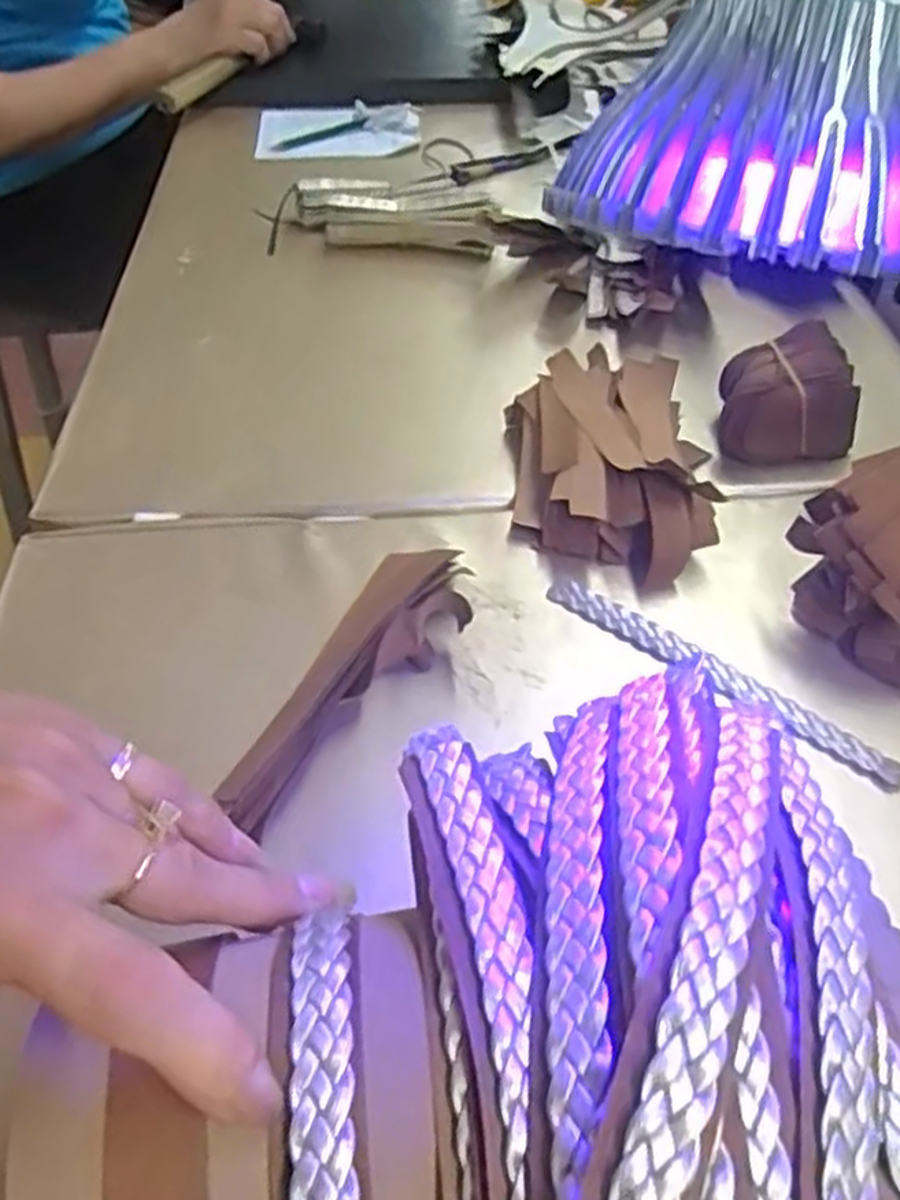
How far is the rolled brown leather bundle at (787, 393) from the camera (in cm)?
53.6
